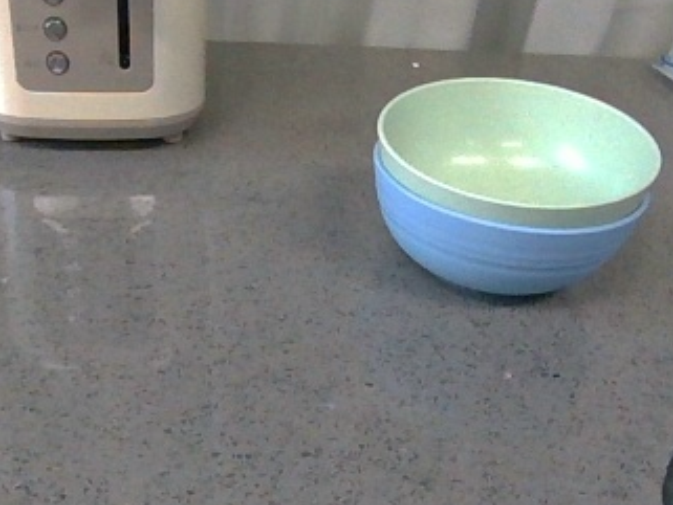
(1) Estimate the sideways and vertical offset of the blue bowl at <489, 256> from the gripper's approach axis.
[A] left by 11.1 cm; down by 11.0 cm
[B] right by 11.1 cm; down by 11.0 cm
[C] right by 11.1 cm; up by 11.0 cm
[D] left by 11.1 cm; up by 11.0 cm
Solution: B
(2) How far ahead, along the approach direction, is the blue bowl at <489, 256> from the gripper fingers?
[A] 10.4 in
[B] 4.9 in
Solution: A
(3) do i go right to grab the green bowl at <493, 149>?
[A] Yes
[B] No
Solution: A
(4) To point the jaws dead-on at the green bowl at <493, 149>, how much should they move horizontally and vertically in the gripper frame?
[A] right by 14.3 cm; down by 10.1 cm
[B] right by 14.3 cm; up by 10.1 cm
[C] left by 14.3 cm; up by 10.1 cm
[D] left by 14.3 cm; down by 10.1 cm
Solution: A
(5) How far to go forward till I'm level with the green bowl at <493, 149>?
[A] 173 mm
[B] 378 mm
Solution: B
